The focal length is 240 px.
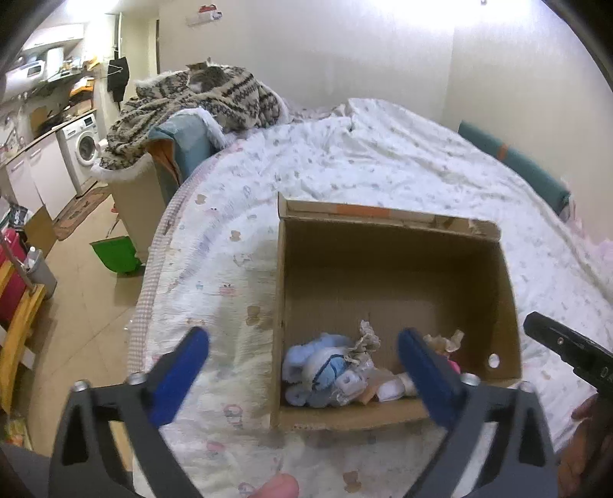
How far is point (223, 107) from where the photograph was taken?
1.775ft

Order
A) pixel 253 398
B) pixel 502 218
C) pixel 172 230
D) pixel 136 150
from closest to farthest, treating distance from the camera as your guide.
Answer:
pixel 253 398, pixel 172 230, pixel 136 150, pixel 502 218

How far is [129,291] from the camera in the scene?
2.894 ft

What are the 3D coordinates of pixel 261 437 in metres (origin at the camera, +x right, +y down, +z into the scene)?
(-0.044, 0.182, 0.191)

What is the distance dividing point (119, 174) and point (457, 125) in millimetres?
2014

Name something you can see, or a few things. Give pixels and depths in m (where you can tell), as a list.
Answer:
- washing machine (82,149)
- open cardboard box (391,264): 0.300 m
- patterned blanket (199,104): 0.483 m
- yellow rack (19,326)
- white patterned quilt (345,161): 0.765 m
- green bin (115,255): 0.828 m

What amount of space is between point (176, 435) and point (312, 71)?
1.783 metres

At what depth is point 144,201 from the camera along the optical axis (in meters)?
0.631

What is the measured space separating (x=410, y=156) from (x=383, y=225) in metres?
0.781

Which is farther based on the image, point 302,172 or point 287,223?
point 302,172

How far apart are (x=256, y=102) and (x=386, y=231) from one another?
0.791m

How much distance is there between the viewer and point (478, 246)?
0.244 meters

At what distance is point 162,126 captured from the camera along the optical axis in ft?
1.165

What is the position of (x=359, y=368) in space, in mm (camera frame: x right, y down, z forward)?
(54, 105, 208)

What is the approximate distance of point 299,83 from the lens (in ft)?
4.131

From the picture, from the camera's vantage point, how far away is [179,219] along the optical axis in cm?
37.2

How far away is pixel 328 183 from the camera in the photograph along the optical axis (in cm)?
59.8
